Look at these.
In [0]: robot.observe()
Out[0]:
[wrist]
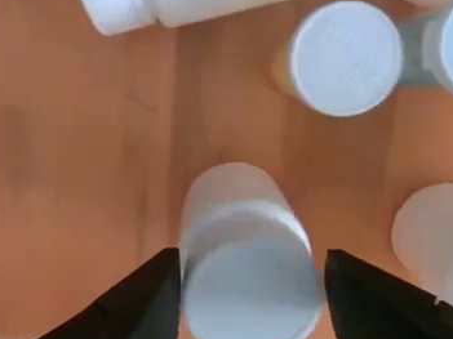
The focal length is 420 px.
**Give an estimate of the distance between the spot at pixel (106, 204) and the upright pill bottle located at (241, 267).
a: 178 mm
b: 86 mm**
b

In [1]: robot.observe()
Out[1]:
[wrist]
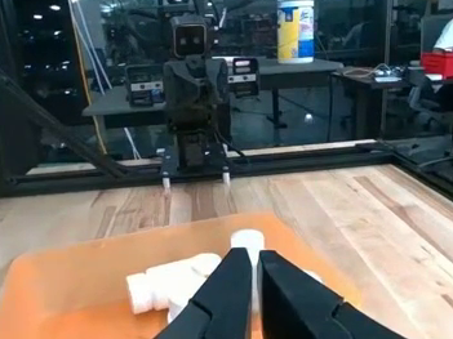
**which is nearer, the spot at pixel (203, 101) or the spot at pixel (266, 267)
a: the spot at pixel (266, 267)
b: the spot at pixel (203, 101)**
a

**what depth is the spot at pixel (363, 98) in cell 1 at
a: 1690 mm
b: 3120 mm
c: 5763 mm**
b

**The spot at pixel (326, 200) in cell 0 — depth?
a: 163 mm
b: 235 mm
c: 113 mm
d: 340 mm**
a

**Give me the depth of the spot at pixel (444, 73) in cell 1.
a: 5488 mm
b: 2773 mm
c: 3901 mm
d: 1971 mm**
b

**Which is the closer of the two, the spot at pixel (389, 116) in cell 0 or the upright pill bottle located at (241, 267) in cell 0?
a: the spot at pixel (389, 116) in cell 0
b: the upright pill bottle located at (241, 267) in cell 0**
b

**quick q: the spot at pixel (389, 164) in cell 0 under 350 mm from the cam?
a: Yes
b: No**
a

